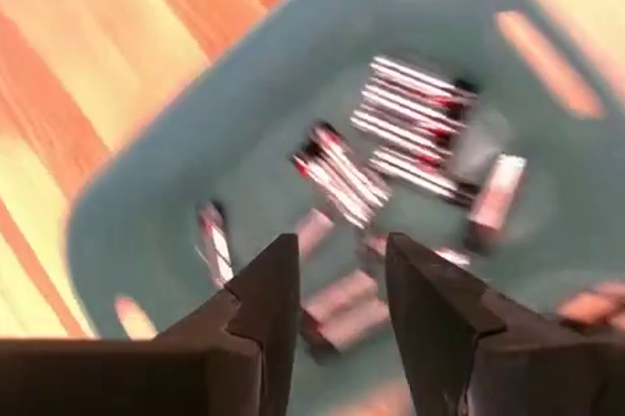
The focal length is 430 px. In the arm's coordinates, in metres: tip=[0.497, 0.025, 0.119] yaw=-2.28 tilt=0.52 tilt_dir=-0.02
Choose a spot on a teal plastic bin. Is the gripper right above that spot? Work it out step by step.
Teal plastic bin: pixel (404, 0)
Going straight down, the gripper lands at: (397, 224)
Gap right in the picture: about 0.008 m
Gap up in the picture: about 0.102 m
Picture right, in the arm's axes = (cos(yaw), sin(yaw)) = (cos(-2.28), sin(-2.28)) = (-0.651, -0.759)
Picture up, in the arm's axes = (-sin(yaw), cos(yaw)) = (0.759, -0.651)
Move = gap right * picture right + gap up * picture up = 0.008 * (-0.651, -0.759) + 0.102 * (0.759, -0.651) = (0.072, -0.072) m
New position = tip + move = (0.497, 0.025) + (0.072, -0.072) = (0.569, -0.047) m
Length of the move = sqrt(0.072^2 + (-0.072)^2) = 0.102 m
Lined up (within 0.02 m)? 0.102 >= 0.02, so no
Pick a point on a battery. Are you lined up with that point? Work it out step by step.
Battery: pixel (488, 211)
Going straight down, the gripper lands at: (397, 224)
Gap right in the picture: about 0.043 m
Gap up in the picture: about 0.008 m
Picture right, in the arm's axes = (cos(yaw), sin(yaw)) = (cos(-2.28), sin(-2.28)) = (-0.651, -0.759)
Picture up, in the arm's axes = (-sin(yaw), cos(yaw)) = (0.759, -0.651)
Move = gap right * picture right + gap up * picture up = 0.043 * (-0.651, -0.759) + 0.008 * (0.759, -0.651) = (-0.022, -0.038) m
New position = tip + move = (0.497, 0.025) + (-0.022, -0.038) = (0.475, -0.013) m
Length of the move = sqrt((-0.022)^2 + (-0.038)^2) = 0.044 m
Lined up (within 0.02 m)? 0.044 >= 0.02, so no
